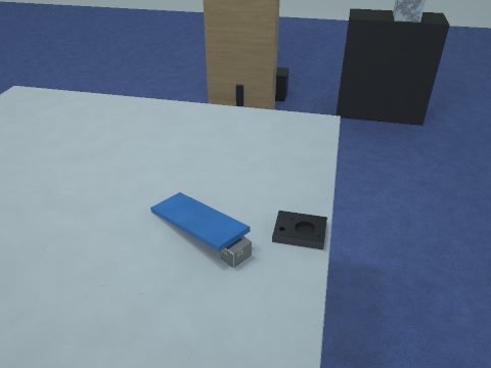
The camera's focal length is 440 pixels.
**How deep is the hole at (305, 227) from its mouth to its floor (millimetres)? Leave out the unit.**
11

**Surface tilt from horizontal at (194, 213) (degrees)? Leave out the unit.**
10

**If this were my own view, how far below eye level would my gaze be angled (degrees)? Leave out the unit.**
36

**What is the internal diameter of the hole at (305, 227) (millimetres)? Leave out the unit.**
44

